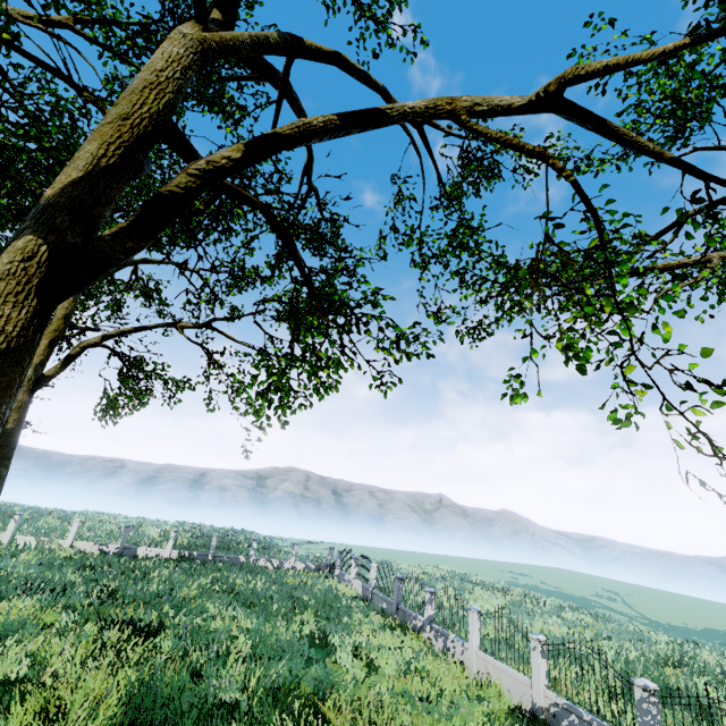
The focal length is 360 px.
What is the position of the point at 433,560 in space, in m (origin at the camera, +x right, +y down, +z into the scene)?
(11.17, 31.19, 57.19)

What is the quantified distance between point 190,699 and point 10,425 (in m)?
17.2

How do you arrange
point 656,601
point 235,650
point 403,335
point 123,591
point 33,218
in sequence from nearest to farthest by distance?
point 33,218
point 403,335
point 235,650
point 123,591
point 656,601

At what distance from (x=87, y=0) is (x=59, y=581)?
23.2 metres

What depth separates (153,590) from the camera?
1766cm

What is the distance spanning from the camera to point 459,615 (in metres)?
23.0

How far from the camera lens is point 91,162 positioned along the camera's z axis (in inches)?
198

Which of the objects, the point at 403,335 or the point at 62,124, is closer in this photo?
the point at 403,335

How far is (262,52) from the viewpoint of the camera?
7.88 m

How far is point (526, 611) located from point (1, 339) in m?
30.7

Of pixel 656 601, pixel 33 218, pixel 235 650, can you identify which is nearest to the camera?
pixel 33 218

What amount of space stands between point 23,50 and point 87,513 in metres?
57.0

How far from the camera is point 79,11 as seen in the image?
1128 centimetres

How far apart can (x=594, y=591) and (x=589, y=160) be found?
173 feet

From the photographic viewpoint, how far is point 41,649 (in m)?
10.6

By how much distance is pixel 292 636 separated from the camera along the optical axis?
45.7ft

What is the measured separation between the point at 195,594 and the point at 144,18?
24.6 meters

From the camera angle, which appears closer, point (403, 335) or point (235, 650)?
point (403, 335)

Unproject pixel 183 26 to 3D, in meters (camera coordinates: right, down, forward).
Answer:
(-3.26, -6.11, 6.59)

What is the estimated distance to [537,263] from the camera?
617cm

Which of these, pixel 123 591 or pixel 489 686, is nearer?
pixel 489 686

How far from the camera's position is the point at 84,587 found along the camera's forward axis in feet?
55.5

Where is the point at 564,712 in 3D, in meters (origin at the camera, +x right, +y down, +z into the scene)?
(5.82, 10.12, 10.49)
